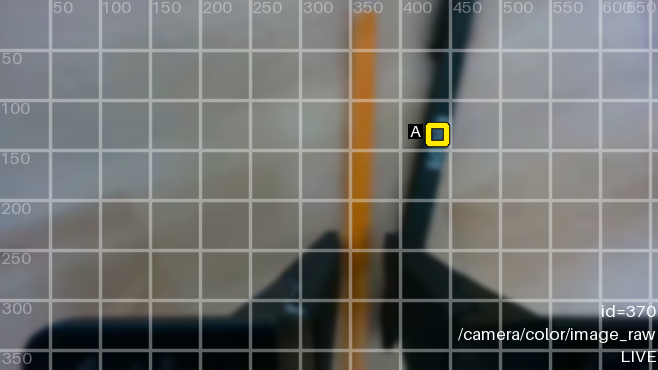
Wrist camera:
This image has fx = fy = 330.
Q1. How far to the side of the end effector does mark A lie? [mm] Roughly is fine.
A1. Right 25 millimeters.

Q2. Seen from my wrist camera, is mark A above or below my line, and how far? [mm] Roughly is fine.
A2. Up 35 millimeters.

